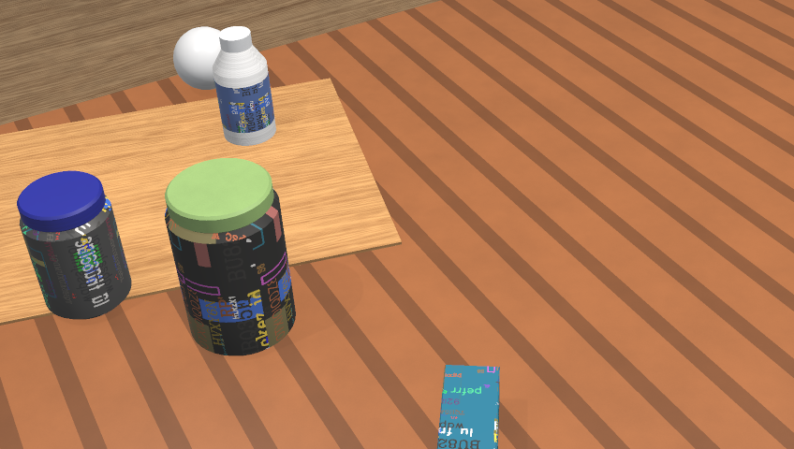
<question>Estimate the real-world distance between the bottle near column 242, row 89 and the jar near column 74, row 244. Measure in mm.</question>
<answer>271 mm</answer>
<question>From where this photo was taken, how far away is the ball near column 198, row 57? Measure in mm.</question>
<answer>1088 mm</answer>
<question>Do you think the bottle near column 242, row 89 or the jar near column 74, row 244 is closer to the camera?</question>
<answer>the jar</answer>
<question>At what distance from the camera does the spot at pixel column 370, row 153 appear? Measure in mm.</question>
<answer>1023 mm</answer>
